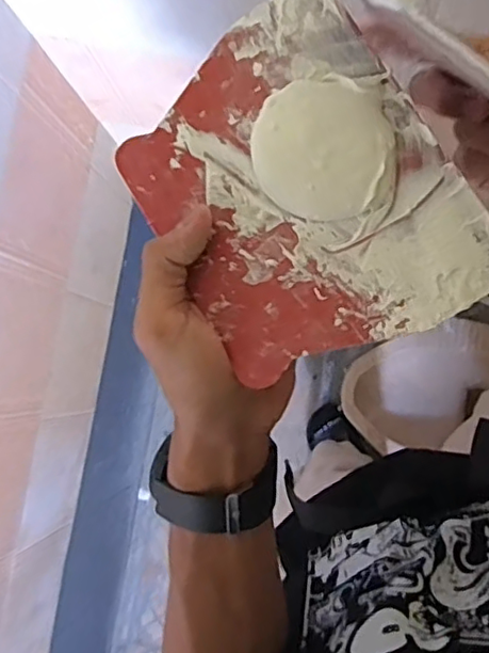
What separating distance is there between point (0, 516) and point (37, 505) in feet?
0.426

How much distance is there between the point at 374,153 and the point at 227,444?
6.09 inches

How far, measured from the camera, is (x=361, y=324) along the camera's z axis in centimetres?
28.3

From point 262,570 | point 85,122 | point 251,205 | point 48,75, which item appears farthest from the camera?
point 85,122

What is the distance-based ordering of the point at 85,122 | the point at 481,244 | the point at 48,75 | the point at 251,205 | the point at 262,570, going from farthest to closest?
1. the point at 85,122
2. the point at 48,75
3. the point at 262,570
4. the point at 251,205
5. the point at 481,244

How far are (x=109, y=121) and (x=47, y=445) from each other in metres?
0.526

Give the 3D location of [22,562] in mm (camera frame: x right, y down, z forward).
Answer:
(-344, 368, 1039)

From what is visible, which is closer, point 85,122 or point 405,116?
point 405,116

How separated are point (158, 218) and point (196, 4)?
1.464ft

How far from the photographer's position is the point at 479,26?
21.56 inches

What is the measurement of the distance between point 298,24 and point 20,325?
690 mm

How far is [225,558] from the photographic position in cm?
34.9

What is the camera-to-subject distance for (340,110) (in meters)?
0.282

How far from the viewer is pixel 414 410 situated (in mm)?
1542

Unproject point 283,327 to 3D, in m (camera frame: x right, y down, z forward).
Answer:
(0.018, 0.000, 0.293)

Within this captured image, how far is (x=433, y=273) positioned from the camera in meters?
0.275

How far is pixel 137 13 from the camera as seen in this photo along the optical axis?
2.311 feet

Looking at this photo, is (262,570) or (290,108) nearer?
(290,108)

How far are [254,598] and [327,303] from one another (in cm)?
18.6

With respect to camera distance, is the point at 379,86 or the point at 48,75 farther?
the point at 48,75

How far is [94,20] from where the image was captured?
0.738m

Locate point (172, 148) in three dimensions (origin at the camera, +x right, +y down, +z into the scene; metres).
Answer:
(-0.035, -0.087, 0.311)

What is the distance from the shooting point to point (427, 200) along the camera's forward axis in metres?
0.279
